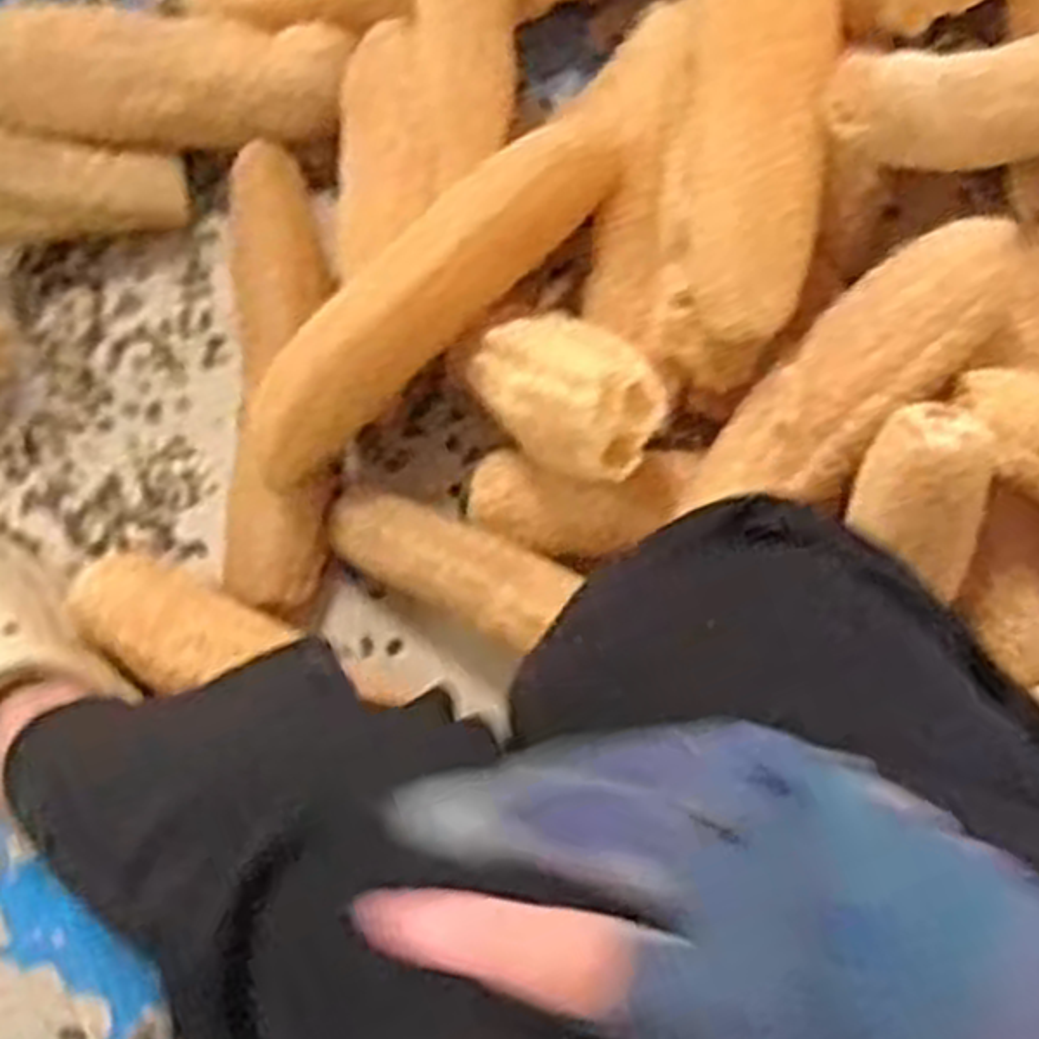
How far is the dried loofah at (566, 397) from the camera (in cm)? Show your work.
Opposite edges: (478, 337), (655, 438)
Actual span ≈ 10.9 cm
Span in the image = √((655 − 478)² + (438 − 337)²) = 204 px
Focal length ≈ 1340 px
Distance from the camera = focal length × actual span ÷ span in the image = 1340 × 10.9 ÷ 204 = 71.6 cm
